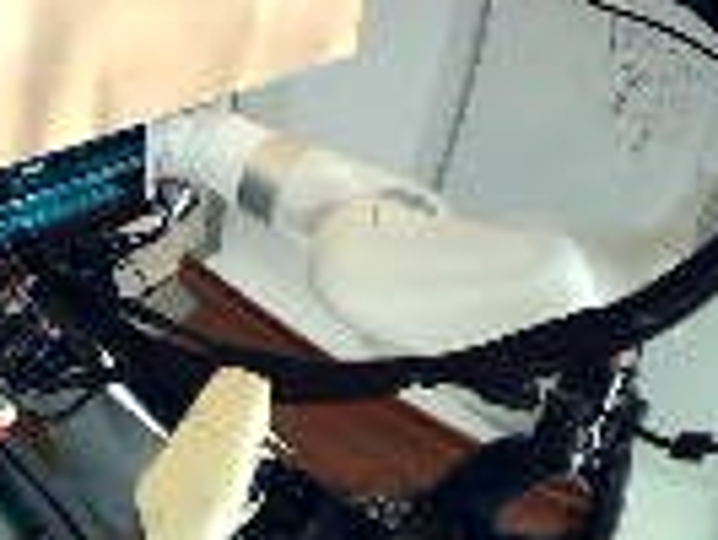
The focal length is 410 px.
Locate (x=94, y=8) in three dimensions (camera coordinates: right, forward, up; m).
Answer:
(-0.188, 0.213, 0.183)

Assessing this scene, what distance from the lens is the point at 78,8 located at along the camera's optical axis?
0.659 feet

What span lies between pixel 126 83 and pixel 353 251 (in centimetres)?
23.3

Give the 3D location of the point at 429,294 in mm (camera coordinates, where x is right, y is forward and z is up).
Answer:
(43, 275, -16)

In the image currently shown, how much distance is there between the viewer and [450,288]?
0.27 m

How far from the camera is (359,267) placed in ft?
0.94

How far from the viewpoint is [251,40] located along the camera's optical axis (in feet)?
1.33

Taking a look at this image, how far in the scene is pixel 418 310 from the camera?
0.28 meters

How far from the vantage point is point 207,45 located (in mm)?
348

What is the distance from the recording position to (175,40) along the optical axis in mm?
305

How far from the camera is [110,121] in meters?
0.29

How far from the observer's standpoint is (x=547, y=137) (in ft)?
3.49

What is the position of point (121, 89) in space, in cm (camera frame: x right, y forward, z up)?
(-19.7, 28.3, 14.3)
